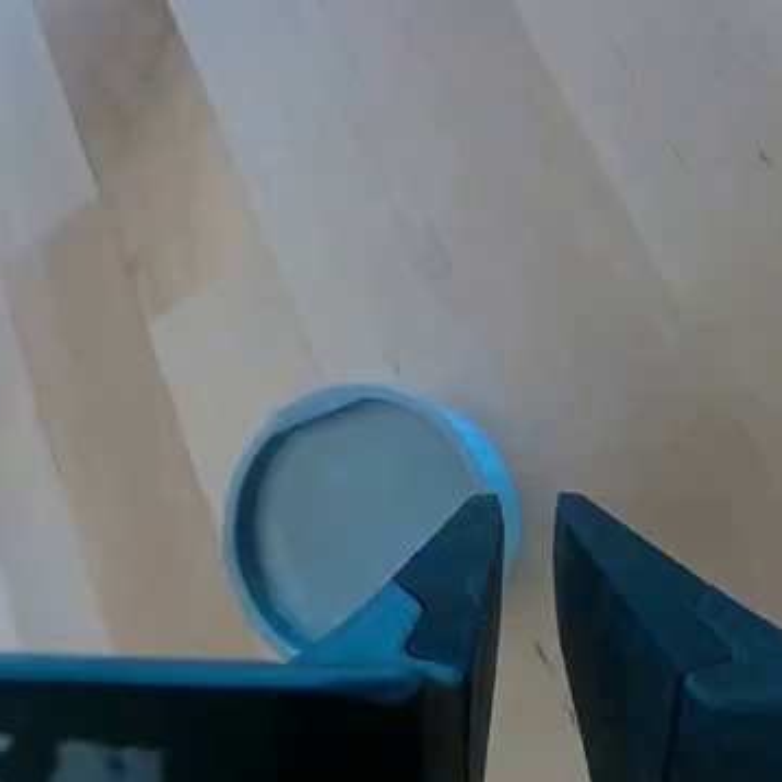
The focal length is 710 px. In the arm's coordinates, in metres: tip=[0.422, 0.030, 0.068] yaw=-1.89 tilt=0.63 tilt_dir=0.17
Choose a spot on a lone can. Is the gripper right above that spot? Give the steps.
Lone can: at (354, 520)
Spot straight below the gripper: (591, 529)
Gap right in the picture ≈ -0.048 m
Gap up in the picture ≈ 0.002 m
Picture right, in the arm's axes = (cos(yaw), sin(yaw)) = (cos(-1.89), sin(-1.89)) = (-0.314, -0.949)
Picture up, in the arm's axes = (-sin(yaw), cos(yaw)) = (0.949, -0.314)
Move = gap right × picture right + gap up × picture up = -0.048 × (-0.314, -0.949) + 0.002 × (0.949, -0.314) = (0.017, 0.045) m
Goal = tip + move = (0.422, 0.030) + (0.017, 0.045) = (0.439, 0.075) m
Length of the move = √(0.017² + 0.045²) = 0.048 m
Lined up (within 0.02 m)? 0.048 ≥ 0.02, so no
